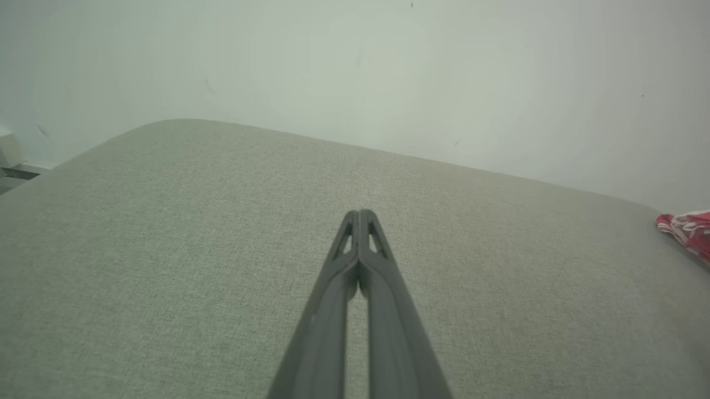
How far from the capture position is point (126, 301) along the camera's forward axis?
18.3cm

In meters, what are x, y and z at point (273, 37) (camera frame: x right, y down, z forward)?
(-0.174, -0.360, 0.548)

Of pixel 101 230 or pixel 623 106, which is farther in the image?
pixel 623 106

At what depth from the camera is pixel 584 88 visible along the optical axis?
576mm

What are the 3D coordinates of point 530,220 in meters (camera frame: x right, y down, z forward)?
(0.233, 0.015, 0.356)

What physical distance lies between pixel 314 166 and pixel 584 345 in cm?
35.0

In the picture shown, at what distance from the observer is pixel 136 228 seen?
0.236 meters

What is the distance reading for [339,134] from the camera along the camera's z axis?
0.652m

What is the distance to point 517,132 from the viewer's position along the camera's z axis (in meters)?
0.633

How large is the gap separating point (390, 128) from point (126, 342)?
59.8cm

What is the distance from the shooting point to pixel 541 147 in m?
0.650

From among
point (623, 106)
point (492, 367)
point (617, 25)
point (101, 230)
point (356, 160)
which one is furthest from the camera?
point (623, 106)

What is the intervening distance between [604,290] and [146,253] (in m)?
0.450

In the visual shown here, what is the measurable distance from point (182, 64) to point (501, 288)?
739 mm

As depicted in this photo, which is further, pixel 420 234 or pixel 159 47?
pixel 159 47

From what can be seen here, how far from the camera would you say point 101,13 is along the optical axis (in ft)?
1.724

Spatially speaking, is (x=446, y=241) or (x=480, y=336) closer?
(x=480, y=336)

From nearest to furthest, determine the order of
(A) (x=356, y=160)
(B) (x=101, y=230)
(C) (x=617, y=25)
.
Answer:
(B) (x=101, y=230)
(A) (x=356, y=160)
(C) (x=617, y=25)

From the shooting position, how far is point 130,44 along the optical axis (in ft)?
1.831

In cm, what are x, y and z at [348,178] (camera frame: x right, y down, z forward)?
(-1.2, -4.3, 36.3)

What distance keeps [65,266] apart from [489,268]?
1.211 feet

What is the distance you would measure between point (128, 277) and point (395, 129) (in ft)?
1.884

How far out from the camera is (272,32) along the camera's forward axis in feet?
1.781
